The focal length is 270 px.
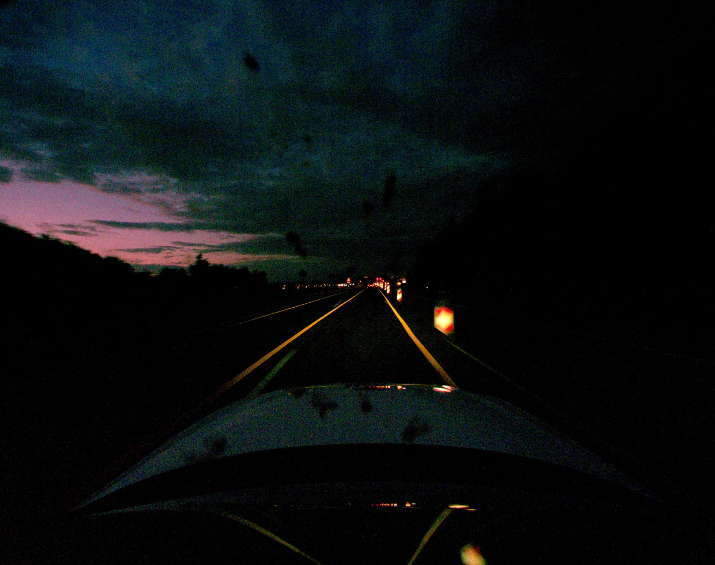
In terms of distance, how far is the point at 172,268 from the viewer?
46.6 m

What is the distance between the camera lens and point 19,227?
40.8 meters

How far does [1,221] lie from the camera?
39.7 meters

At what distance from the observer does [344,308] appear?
1610cm

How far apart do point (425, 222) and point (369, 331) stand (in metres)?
3.65

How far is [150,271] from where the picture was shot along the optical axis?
41.6m

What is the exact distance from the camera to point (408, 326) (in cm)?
907

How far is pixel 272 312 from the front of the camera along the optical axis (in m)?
14.0

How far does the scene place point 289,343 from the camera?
672cm

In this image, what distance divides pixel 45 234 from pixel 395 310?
63.9 meters

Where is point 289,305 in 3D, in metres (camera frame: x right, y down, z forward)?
(-5.13, 1.69, 18.79)

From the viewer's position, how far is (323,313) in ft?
44.6

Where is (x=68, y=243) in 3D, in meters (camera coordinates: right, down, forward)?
(-51.15, -6.50, 46.61)

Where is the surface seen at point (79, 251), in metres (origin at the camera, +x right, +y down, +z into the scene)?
(-51.69, -5.33, 48.89)
